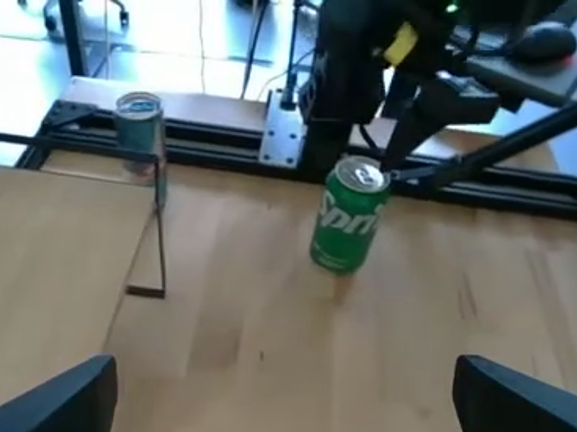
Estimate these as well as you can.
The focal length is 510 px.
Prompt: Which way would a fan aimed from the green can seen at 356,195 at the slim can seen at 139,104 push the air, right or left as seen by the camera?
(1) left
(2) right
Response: (1)

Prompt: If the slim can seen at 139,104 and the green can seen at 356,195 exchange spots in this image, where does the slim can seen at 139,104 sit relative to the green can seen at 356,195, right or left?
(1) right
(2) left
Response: (1)

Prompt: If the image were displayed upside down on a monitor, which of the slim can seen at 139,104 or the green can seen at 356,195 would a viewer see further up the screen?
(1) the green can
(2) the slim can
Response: (1)

